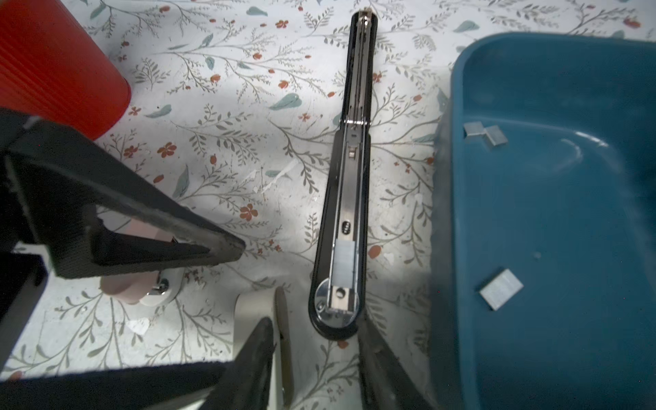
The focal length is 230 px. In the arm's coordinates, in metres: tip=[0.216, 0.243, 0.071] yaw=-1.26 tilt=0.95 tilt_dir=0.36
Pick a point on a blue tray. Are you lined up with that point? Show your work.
Blue tray: pixel (545, 204)
Spot straight below the gripper: (320, 330)
Gap right in the image: about 0.168 m
Gap up in the image: about 0.075 m
Image right, in the arm's axes = (cos(yaw), sin(yaw)) = (cos(-1.26), sin(-1.26)) = (0.306, -0.952)
Image up, in the arm's axes = (-sin(yaw), cos(yaw)) = (0.952, 0.306)
Move = gap right * image right + gap up * image up = 0.168 * (0.306, -0.952) + 0.075 * (0.952, 0.306) = (0.123, -0.137) m
New position = tip + move = (0.216, 0.243) + (0.123, -0.137) = (0.339, 0.106) m
Distance to move = sqrt(0.123^2 + (-0.137)^2) = 0.184 m
Lined up (within 0.02 m)? 0.184 >= 0.02, so no
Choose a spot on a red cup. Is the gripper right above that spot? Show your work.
Red cup: pixel (62, 83)
Spot straight below the gripper: (320, 330)
Gap right in the image: about -0.209 m
Gap up in the image: about 0.172 m
Image right, in the arm's axes = (cos(yaw), sin(yaw)) = (cos(-1.26), sin(-1.26)) = (0.306, -0.952)
Image up, in the arm's axes = (-sin(yaw), cos(yaw)) = (0.952, 0.306)
Move = gap right * image right + gap up * image up = -0.209 * (0.306, -0.952) + 0.172 * (0.952, 0.306) = (0.100, 0.252) m
New position = tip + move = (0.216, 0.243) + (0.100, 0.252) = (0.316, 0.495) m
Distance to move = sqrt(0.100^2 + 0.252^2) = 0.271 m
Lined up (within 0.02 m)? 0.271 >= 0.02, so no
